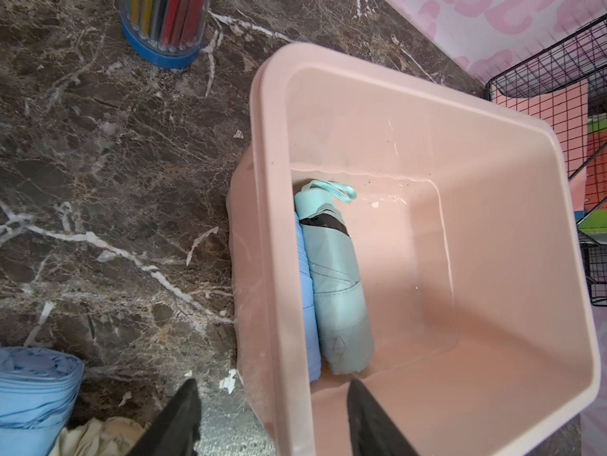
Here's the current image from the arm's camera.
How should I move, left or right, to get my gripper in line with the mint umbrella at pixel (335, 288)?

right

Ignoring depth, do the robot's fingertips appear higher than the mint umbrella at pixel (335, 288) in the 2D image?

no

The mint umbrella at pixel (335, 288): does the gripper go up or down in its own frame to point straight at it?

down

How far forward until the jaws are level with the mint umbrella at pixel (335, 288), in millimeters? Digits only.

126

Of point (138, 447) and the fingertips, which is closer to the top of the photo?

the fingertips

